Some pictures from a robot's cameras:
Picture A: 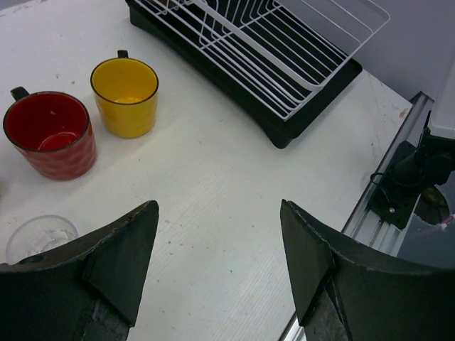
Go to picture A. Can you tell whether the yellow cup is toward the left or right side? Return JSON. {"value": "left"}
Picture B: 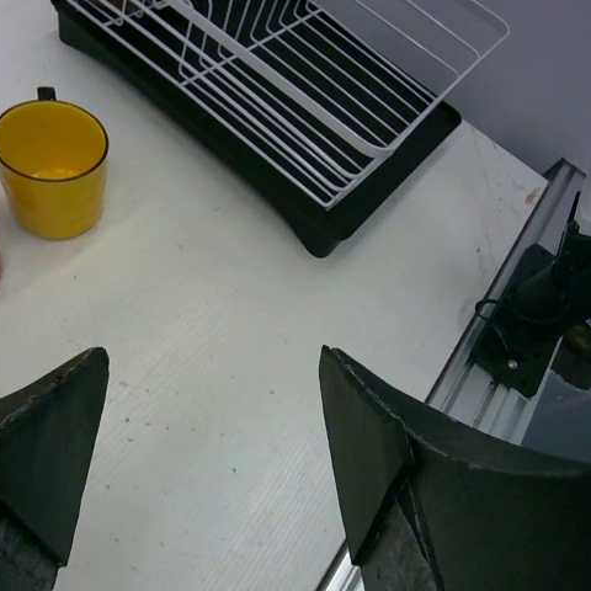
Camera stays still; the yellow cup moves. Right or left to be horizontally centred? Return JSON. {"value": "right"}
